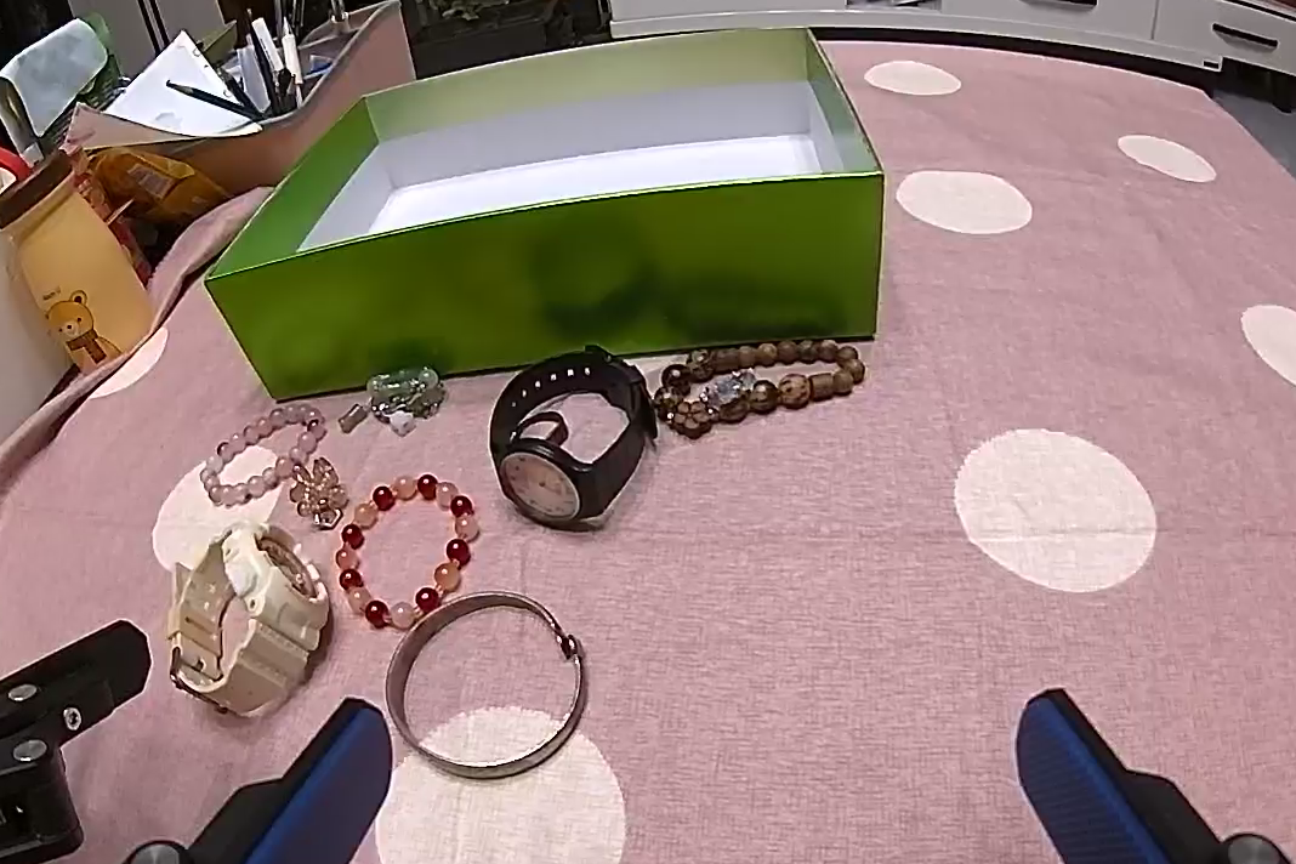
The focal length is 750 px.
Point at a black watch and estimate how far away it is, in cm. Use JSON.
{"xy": [560, 490], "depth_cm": 23.3}
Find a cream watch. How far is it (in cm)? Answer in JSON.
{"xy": [249, 567], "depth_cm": 19.7}
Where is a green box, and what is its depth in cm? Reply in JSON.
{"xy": [647, 194], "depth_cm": 24.0}
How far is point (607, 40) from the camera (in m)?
1.743
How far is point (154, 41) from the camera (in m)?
1.827
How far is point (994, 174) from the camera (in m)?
0.380
